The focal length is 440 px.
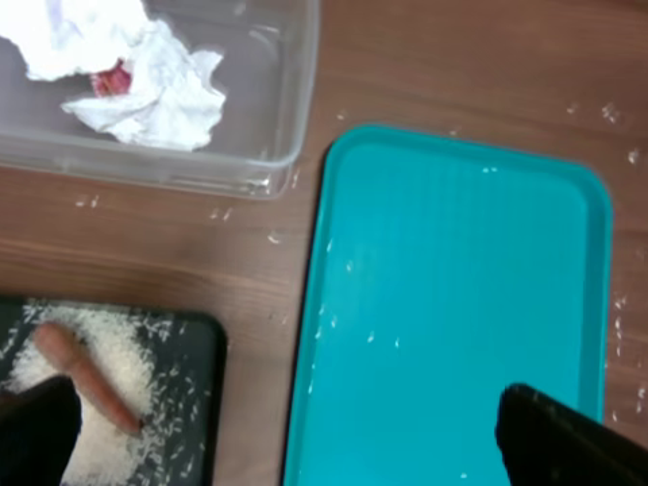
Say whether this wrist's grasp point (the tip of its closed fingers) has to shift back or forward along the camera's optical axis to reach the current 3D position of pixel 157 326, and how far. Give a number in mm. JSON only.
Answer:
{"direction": "forward", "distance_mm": 283}

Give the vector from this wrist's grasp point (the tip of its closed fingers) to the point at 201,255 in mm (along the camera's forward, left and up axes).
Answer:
(300, 104, 22)

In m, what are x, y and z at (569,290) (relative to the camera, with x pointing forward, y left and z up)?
(0.468, -0.250, -0.049)

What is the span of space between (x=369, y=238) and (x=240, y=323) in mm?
145

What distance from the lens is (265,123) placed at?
0.42m

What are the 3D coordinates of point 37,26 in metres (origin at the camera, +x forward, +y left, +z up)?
(0.360, 0.249, 0.189)

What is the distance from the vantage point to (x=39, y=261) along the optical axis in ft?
1.20

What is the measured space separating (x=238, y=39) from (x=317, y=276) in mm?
241

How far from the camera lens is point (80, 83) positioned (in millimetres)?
385

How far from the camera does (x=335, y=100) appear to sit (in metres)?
0.44

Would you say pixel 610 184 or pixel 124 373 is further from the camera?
pixel 610 184

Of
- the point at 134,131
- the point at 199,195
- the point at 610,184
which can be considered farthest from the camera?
the point at 610,184

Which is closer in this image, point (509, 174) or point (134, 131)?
point (134, 131)

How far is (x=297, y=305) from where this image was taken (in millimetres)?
409

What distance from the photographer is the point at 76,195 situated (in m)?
0.38

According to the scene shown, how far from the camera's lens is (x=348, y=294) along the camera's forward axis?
416 millimetres

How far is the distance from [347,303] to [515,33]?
0.35 m

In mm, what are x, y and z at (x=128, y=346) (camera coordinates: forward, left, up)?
(369, 170, -90)

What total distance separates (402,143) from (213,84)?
19.2 centimetres

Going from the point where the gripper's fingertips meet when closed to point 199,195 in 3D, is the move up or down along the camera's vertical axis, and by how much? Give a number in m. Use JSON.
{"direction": "up", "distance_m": 0.079}

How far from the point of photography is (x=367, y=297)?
0.42m

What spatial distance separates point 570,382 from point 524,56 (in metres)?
0.35

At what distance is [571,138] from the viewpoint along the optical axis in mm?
493

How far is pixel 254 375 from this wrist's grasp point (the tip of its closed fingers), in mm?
315

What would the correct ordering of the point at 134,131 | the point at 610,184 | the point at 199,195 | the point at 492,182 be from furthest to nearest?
1. the point at 610,184
2. the point at 492,182
3. the point at 199,195
4. the point at 134,131

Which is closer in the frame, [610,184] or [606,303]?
[606,303]

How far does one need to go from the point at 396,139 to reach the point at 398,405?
0.25 m
